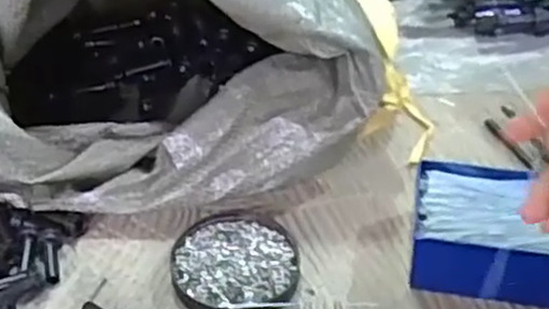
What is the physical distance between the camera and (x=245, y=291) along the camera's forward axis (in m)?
0.498

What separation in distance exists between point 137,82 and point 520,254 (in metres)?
0.364

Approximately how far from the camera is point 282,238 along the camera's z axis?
0.527 metres

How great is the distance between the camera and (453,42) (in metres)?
0.749

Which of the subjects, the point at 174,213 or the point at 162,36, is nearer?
the point at 174,213

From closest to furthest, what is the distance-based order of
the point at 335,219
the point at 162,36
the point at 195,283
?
the point at 195,283 → the point at 335,219 → the point at 162,36

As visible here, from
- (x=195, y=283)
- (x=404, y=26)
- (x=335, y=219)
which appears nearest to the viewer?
(x=195, y=283)

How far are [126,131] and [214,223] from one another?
3.77 inches

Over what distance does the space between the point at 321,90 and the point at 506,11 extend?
28.5 cm

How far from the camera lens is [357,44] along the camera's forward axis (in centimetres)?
51.0

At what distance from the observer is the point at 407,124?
648mm

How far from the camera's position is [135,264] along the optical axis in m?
0.531

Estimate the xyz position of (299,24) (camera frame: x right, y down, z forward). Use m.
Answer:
(0.016, -0.084, 0.491)

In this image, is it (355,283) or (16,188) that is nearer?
(355,283)

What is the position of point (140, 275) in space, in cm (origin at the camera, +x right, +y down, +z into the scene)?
(-9.3, 8.4, 52.2)

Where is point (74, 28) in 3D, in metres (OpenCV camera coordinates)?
(-0.193, -0.122, 0.707)

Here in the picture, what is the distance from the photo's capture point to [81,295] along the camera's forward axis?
50.9 cm

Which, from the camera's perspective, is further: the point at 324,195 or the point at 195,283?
the point at 324,195

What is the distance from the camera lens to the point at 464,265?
496 millimetres

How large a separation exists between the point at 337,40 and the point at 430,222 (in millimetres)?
131

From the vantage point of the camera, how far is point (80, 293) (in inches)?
20.09

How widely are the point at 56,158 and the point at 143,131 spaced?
70 mm

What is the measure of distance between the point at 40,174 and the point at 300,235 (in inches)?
7.55
